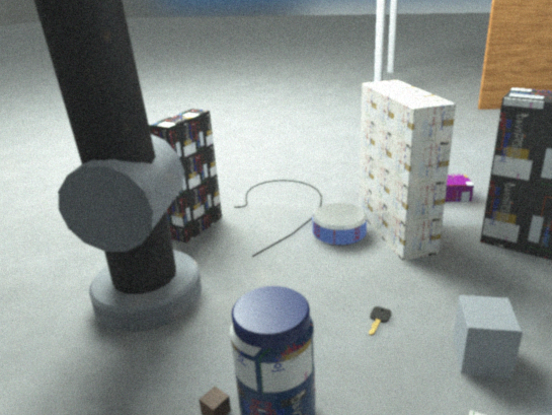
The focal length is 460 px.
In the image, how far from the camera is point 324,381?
0.47m

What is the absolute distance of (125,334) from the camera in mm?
554

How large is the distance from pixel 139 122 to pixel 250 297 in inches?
8.97

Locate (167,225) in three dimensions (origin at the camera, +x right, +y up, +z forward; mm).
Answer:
(-131, -22, 569)

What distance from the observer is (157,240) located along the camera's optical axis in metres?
0.55

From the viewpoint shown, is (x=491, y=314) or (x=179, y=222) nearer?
(x=491, y=314)

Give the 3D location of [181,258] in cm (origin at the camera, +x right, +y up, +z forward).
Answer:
(-12.6, -6.8, 63.0)

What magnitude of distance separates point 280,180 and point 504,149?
438mm

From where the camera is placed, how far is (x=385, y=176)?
0.67 metres

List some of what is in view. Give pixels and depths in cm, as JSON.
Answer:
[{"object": "can", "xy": [339, 224], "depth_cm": 68.7}, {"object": "cube", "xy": [215, 405], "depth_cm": 43.0}]

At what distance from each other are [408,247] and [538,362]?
0.22 meters

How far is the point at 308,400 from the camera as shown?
402 millimetres

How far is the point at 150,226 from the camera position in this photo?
49.8 cm

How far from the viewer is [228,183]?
3.078 ft

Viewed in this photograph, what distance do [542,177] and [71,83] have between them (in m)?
0.57

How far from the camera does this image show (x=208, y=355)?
51.4 centimetres
